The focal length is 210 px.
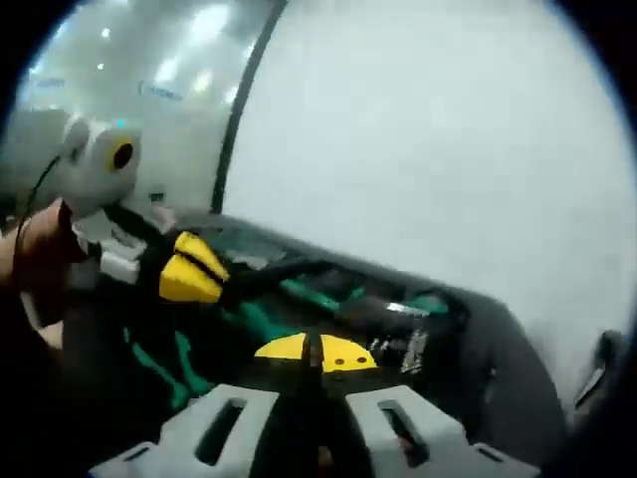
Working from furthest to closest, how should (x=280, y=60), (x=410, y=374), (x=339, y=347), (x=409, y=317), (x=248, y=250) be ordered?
(x=280, y=60)
(x=248, y=250)
(x=409, y=317)
(x=410, y=374)
(x=339, y=347)

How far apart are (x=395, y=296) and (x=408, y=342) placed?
0.12 m

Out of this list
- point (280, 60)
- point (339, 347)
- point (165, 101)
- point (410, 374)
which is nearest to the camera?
point (339, 347)

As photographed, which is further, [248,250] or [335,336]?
[248,250]

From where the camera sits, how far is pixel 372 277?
387 mm

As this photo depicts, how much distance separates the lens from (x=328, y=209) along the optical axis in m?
0.70

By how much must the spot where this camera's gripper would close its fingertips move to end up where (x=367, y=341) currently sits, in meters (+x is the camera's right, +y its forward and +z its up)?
(0.039, 0.056, -0.044)

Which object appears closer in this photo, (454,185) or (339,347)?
(339,347)

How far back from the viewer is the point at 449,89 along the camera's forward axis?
0.43 m

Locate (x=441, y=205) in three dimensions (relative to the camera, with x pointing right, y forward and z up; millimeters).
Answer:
(349, 508, 92)

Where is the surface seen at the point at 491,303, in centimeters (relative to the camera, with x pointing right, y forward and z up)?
(43.5, 37.0, -16.1)

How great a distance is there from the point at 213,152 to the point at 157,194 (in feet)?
1.19

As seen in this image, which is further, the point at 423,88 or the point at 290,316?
the point at 423,88

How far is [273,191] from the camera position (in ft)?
2.75

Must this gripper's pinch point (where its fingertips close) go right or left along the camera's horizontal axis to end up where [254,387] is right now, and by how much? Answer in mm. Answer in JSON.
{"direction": "left", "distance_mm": 33}

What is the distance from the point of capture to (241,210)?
3.136 feet

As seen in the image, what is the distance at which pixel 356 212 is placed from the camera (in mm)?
650

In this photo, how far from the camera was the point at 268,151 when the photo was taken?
0.84 m

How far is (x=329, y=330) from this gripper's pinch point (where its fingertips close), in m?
0.08

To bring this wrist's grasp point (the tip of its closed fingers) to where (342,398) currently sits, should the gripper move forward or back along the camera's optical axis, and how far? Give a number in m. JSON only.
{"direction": "back", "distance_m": 0.073}

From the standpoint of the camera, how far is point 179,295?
0.13 metres

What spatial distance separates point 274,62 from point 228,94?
29.9 cm

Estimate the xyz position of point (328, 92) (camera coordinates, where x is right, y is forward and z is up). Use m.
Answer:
(0.049, 0.661, 0.559)

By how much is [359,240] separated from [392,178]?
0.22 m

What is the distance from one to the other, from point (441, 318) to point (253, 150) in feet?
3.15

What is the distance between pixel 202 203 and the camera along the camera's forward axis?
0.98 m

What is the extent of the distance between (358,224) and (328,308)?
0.44 m
